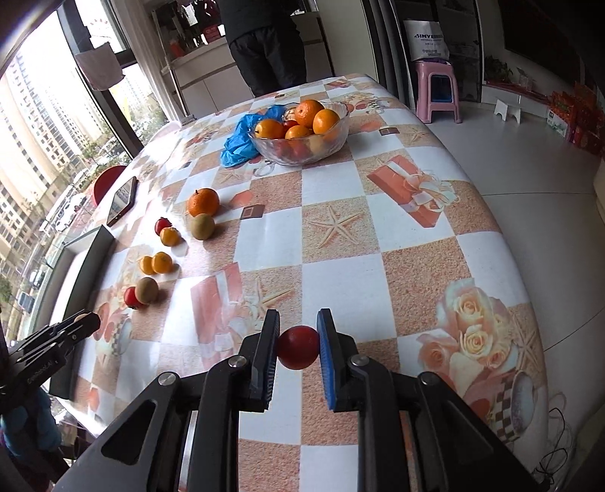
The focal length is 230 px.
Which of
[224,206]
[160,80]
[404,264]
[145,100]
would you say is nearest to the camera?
[404,264]

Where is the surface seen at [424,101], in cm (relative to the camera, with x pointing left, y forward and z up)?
(-85.7, 112.0, 105.7)

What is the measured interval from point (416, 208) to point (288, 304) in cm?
13.5

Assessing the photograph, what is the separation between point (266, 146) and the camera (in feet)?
0.756

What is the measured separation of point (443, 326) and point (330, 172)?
19.1cm

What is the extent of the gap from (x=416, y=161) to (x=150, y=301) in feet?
1.013

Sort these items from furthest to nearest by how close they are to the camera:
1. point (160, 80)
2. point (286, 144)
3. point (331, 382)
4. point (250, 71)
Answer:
point (160, 80) → point (250, 71) → point (286, 144) → point (331, 382)

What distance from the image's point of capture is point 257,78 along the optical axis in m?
0.931

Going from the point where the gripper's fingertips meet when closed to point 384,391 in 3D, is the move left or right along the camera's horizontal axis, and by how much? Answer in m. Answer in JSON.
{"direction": "right", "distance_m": 0.026}

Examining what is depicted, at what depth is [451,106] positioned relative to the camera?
1087 mm

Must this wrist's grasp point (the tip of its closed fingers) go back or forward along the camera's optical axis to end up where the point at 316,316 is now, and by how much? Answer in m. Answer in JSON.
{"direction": "forward", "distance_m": 0.027}

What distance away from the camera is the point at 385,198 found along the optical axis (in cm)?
19.7

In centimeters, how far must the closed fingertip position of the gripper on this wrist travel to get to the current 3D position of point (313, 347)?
2.7

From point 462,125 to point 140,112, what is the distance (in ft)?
7.768

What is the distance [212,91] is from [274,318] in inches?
69.35

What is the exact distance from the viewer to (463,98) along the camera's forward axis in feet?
4.138

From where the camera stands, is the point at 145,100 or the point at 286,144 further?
the point at 145,100

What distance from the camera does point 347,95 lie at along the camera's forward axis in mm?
376

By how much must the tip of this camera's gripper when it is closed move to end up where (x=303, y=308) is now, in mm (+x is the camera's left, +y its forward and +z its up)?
(-3, 33, 1)

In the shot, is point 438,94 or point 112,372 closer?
point 112,372

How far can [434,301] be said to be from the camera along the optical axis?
0.440 ft

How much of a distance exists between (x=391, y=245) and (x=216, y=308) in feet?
0.487

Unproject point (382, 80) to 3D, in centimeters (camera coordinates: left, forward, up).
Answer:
(-54.8, 108.9, 114.0)

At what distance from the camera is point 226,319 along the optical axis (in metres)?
0.172

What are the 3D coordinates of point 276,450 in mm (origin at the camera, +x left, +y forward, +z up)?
(13, 107, -119)

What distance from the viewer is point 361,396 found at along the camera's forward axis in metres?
0.063
